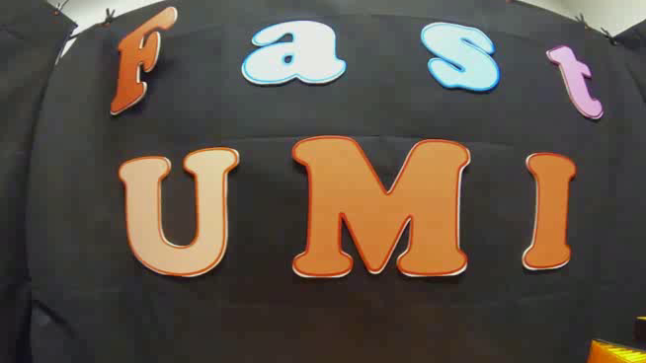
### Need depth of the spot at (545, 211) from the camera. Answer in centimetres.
66.0 centimetres

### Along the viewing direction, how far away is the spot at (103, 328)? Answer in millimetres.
579 millimetres

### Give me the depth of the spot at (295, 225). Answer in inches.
26.0 inches

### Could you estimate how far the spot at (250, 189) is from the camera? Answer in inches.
26.5 inches

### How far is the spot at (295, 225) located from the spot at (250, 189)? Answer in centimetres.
13.3 centimetres

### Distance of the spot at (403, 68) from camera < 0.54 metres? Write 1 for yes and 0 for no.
0

